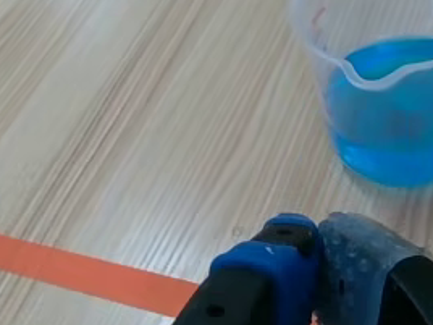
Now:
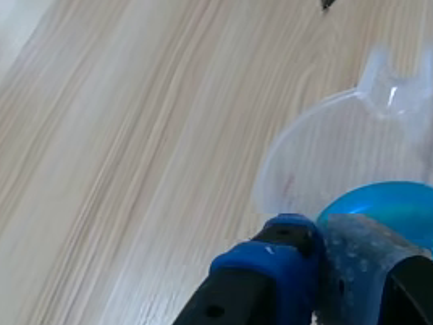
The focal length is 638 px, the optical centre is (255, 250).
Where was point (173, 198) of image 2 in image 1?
[209, 55]
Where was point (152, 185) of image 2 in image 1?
[190, 43]
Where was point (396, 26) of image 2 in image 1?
out of view
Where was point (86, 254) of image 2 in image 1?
[122, 96]
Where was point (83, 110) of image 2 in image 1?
out of view
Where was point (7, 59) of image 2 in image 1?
out of view
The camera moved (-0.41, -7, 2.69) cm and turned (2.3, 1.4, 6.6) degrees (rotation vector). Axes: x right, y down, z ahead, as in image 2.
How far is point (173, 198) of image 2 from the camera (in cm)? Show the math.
Match in image 1: (209, 55)
Lens distortion: small
Corrected for the turn = (209, 55) rotated by (-2.3, -1.4, -6.6) degrees = (173, 90)
Shift in y = 90 - 198 = -108 px
Pixels from centre = 90 - 250 = -160 px
Depth = (focal length × move down - pixels from centre × move ahead) / shift = (638 × (-7) - (-160) × 2.69) / (-108) = (-4466 - (-430.4)) / (-108) = -4035.6 / (-108) = 37.4 cm
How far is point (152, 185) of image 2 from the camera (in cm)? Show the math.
Match in image 1: (190, 43)
Lens distortion: small
Corrected for the turn = (190, 43) rotated by (-2.3, -1.4, -6.6) degrees = (153, 80)
Shift in y = 80 - 185 = -105 px
Pixels from centre = 80 - 250 = -170 px
Depth = (focal length × move down - pixels from centre × move ahead) / shift = (638 × (-7) - (-170) × 2.69) / (-105) = (-4466 - (-457.3)) / (-105) = -4008.7 / (-105) = 38.2 cm
